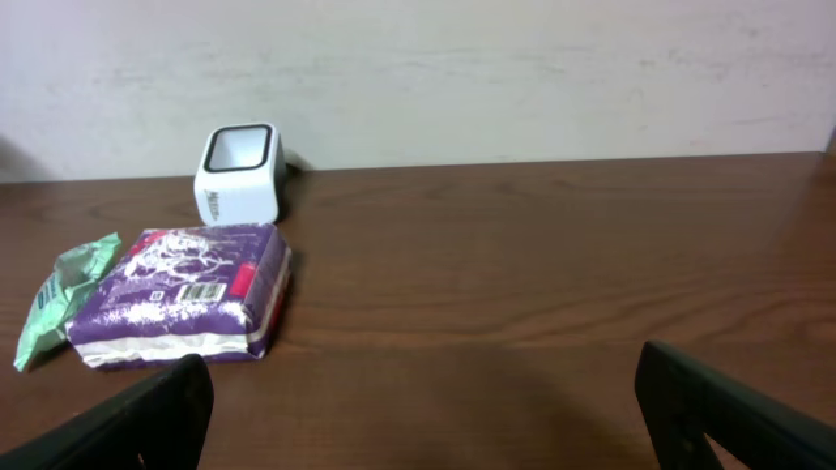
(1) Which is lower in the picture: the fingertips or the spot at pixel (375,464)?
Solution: In the picture, the spot at pixel (375,464) appears lower than the fingertips.
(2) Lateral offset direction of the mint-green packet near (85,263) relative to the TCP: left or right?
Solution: Left for the mint-green packet near (85,263).
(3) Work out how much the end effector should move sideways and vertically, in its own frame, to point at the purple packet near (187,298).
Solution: Go 16.0 centimetres left and 9.4 centimetres down.
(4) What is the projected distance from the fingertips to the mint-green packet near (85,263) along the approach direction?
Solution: 24.9 centimetres from the fingertips.
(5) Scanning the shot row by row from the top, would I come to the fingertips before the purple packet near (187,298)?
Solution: No.
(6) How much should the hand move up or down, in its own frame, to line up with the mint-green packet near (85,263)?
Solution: Shift 10.5 centimetres down.
